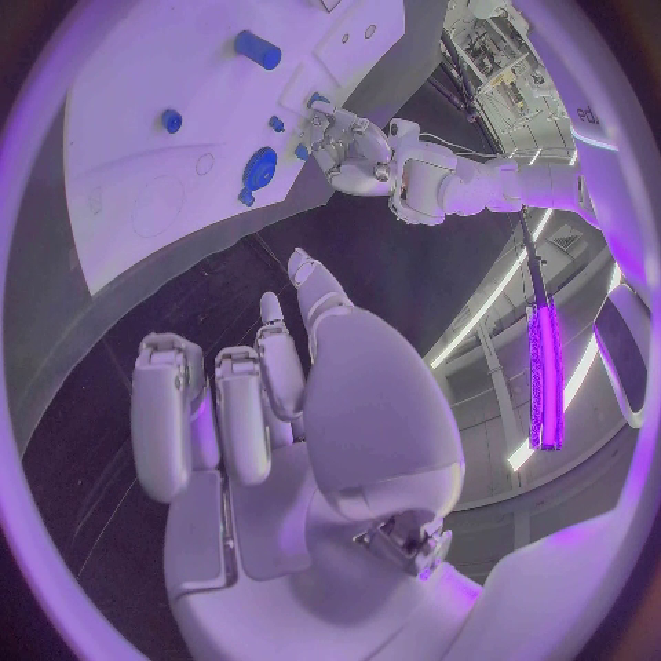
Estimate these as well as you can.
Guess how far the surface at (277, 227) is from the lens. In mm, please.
It's 923 millimeters away.
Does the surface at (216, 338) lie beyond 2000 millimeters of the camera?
no
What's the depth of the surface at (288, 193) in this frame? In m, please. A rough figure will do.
Roughly 0.40 meters from the viewpoint.
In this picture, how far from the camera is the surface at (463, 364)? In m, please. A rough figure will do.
I'd estimate 2.58 meters.
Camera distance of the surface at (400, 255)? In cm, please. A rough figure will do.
105 centimeters or so.
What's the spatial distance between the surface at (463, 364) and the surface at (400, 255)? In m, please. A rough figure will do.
About 2.54 meters, straight-line.
